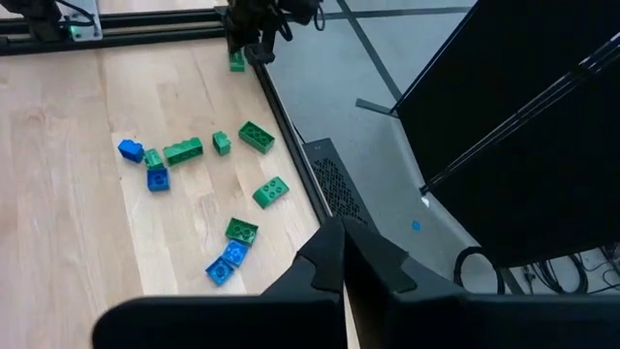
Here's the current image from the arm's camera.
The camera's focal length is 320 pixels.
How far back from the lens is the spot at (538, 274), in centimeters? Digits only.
167.2
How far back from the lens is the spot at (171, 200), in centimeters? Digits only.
53.1
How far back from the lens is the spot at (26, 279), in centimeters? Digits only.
43.4
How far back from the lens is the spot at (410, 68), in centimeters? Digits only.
220.5
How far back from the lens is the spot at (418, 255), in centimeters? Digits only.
155.6
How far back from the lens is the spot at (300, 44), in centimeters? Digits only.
204.6
